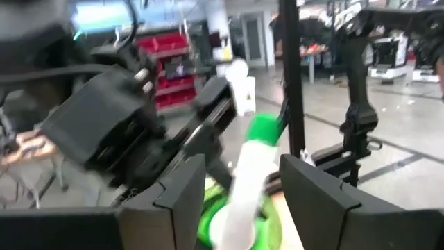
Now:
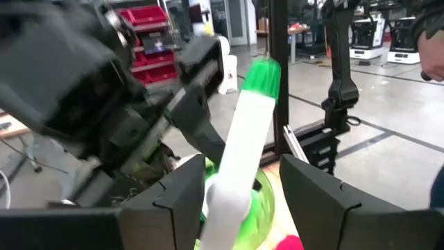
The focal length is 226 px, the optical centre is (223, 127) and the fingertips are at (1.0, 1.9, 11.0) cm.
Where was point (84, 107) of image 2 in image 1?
[114, 145]
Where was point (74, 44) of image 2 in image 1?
[111, 101]
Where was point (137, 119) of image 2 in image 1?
[157, 155]
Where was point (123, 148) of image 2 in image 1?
[146, 179]
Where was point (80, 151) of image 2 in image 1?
[111, 180]
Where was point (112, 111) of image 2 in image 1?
[136, 146]
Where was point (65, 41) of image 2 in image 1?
[104, 100]
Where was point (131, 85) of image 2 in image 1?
[153, 125]
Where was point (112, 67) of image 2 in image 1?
[137, 114]
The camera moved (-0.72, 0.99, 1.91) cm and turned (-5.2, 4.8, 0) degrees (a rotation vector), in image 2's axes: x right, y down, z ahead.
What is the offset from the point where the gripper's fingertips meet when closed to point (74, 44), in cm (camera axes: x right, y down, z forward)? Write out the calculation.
Same point in image 1: (111, 101)
Lens distortion: small
With the camera's turn undone = (111, 101) rotated by (5.2, -4.8, 0) degrees = (84, 78)
Disparity in y = 78 - 44 = 34 px
Pixels from centre = 78 - 127 = -49 px
Depth = (focal length · move down - pixels from centre · move ahead) / disparity = (226 · 0.99 - (-49) · 1.91) / 34 = (223.74 - (-93.59)) / 34 = 317.33 / 34 = 9.3 cm
Right of the camera ≈ -6.3 cm
Down from the camera ≈ -3.5 cm
From the fingertips = (right, down, depth) - fingertips = (-6.3, -3.5, 9.3) - (1.0, 1.9, 11.0) = (-7.3, -5.4, -1.7) cm
Between the fingers? no
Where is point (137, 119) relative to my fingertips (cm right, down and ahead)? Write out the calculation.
Same point in image 1: (157, 155)
Lens distortion: small
With the camera's turn undone = (157, 155) rotated by (5.2, -4.8, 0) degrees = (136, 135)
Disparity in y = 135 - 119 = 16 px
Pixels from centre = 135 - 127 = 8 px
Depth = (focal length · move down - pixels from centre · move ahead) / disparity = (226 · 0.99 - 8 · 1.91) / 16 = (223.74 - 15.28) / 16 = 208.46 / 16 = 13.0 cm
Right of the camera = (x - centre x) · depth / focal length = (137 - 223) · 13.0 / 226 = -4.9 cm
Down from the camera = (y - centre y) · depth / focal length = (119 - 127) · 13.0 / 226 = -0.5 cm
From the fingertips = (right, down, depth) - fingertips = (-4.9, -0.5, 13.0) - (1.0, 1.9, 11.0) = (-5.9, -2.4, 2.0) cm
Between the fingers? no
